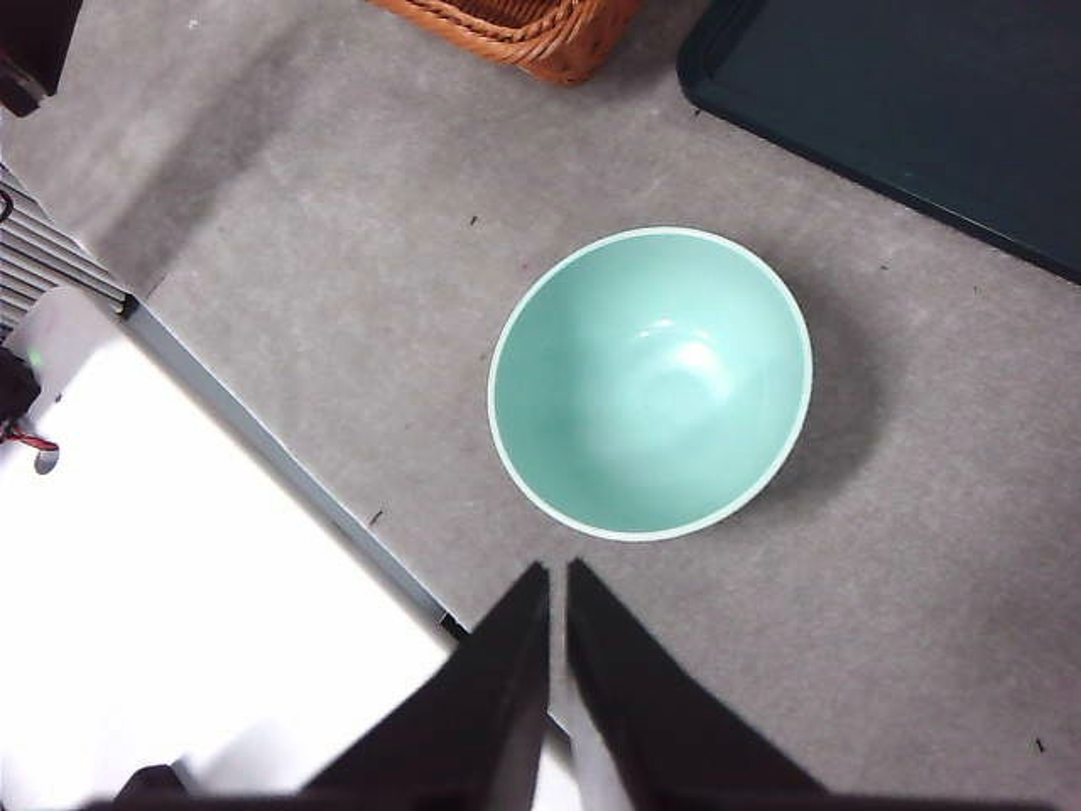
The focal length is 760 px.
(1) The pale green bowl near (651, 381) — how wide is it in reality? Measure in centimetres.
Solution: 11.9 cm.
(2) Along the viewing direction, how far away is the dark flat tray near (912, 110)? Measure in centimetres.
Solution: 32.5 cm.
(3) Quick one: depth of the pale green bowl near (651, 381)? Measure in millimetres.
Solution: 330 mm.
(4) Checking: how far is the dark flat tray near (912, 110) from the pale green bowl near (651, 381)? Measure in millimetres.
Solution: 159 mm.
